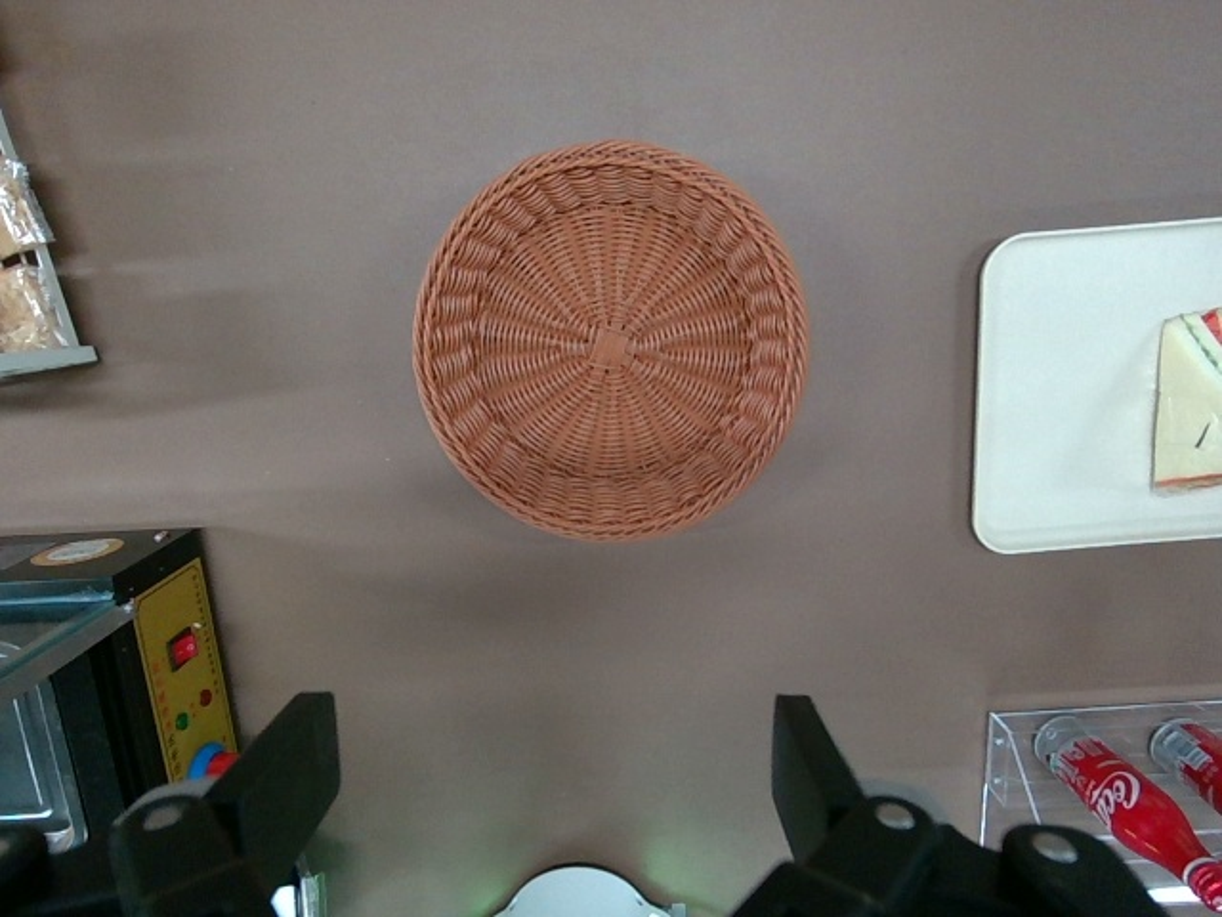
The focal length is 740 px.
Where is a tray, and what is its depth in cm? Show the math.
Pixel: (1075, 300)
Endpoints: (1097, 228), (1097, 545)
Span in the image = 545 - 228 = 317 px
True span ≈ 26.6 cm
Distance = focal length * true span / span in the image = 740 * 26.6 / 317 = 62.1 cm
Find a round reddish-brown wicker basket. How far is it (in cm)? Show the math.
Pixel: (608, 344)
Endpoints: (611, 142), (611, 539)
Span in the image = 539 - 142 = 397 px
True span ≈ 29.1 cm
Distance = focal length * true span / span in the image = 740 * 29.1 / 397 = 54.2 cm
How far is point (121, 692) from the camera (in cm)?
53.6
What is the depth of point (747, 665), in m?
0.671
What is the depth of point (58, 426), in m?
0.620
